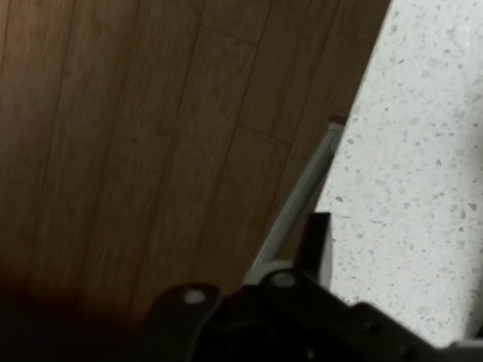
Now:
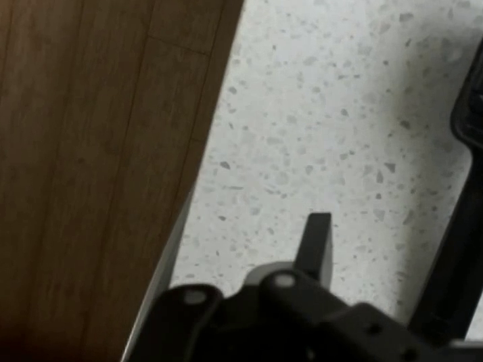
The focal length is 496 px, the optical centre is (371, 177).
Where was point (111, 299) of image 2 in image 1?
[156, 271]
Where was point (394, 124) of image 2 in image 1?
[479, 173]
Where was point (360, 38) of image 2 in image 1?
[456, 104]
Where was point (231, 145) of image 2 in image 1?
[345, 183]
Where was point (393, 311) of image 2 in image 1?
[464, 321]
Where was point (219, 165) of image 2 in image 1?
[334, 199]
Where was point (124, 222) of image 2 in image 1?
[171, 200]
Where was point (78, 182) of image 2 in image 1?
[130, 160]
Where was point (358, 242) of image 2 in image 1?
[440, 264]
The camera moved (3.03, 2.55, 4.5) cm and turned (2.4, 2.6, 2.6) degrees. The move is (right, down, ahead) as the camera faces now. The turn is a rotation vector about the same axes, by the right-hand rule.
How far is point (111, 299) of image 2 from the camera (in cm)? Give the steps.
Match in image 1: (156, 271)
Lens distortion: small
Corrected for the turn = (156, 271) rotated by (-2.4, -2.6, -2.6) degrees = (132, 305)
Shift in x = 132 - 111 = 21 px
Pixels from centre = 132 - 371 = -239 px
Depth = (focal length * move right - pixels from centre * move ahead) / shift = (496 * 3.03 - (-239) * 4.5) / 21 = (1502.88 - (-1075.5)) / 21 = 2578.38 / 21 = 122.8 cm
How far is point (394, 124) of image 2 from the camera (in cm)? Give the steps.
Match in image 1: (479, 173)
Lens distortion: small
Corrected for the turn = (479, 173) rotated by (-2.4, -2.6, -2.6) degrees = (456, 189)
Shift in y = 189 - 124 = 65 px
Pixels from centre = 189 - 177 = 12 px
Depth = (focal length * move down - pixels from centre * move ahead) / shift = (496 * 2.55 - 12 * 4.5) / 65 = (1264.8 - 54) / 65 = 1210.8 / 65 = 18.6 cm
